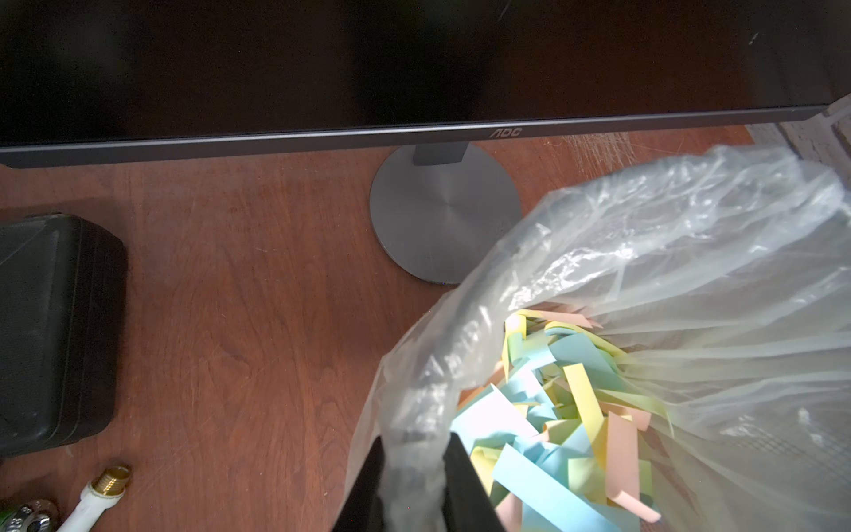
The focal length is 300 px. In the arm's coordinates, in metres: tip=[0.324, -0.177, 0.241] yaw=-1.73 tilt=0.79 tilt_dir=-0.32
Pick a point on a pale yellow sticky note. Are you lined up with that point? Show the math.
Pale yellow sticky note: at (574, 372)
Going straight down, the gripper lands at: (420, 438)
Error right in the picture ≈ 0.106 m
Error up in the picture ≈ 0.018 m
Picture right, in the arm's axes = (cos(yaw), sin(yaw)) = (cos(-1.73), sin(-1.73)) = (-0.159, -0.987)
Picture up, in the arm's axes = (-sin(yaw), cos(yaw)) = (0.987, -0.159)
Move = error right * picture right + error up * picture up = 0.106 * (-0.159, -0.987) + 0.018 * (0.987, -0.159) = (0.001, -0.107) m
Target = tip + move = (0.324, -0.177) + (0.001, -0.107) = (0.325, -0.284) m
Length of the move = sqrt(0.001^2 + (-0.107)^2) = 0.107 m
Lined up (within 0.02 m)? 0.107 >= 0.02, so no
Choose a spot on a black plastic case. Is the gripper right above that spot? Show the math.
Black plastic case: at (66, 267)
Going straight down, the gripper lands at: (420, 438)
Error right in the picture ≈ -0.273 m
Error up in the picture ≈ 0.100 m
Picture right, in the arm's axes = (cos(yaw), sin(yaw)) = (cos(-1.73), sin(-1.73)) = (-0.159, -0.987)
Picture up, in the arm's axes = (-sin(yaw), cos(yaw)) = (0.987, -0.159)
Move = error right * picture right + error up * picture up = -0.273 * (-0.159, -0.987) + 0.100 * (0.987, -0.159) = (0.142, 0.254) m
Target = tip + move = (0.324, -0.177) + (0.142, 0.254) = (0.466, 0.077) m
Length of the move = sqrt(0.142^2 + 0.254^2) = 0.291 m
Lined up (within 0.02 m)? 0.291 >= 0.02, so no
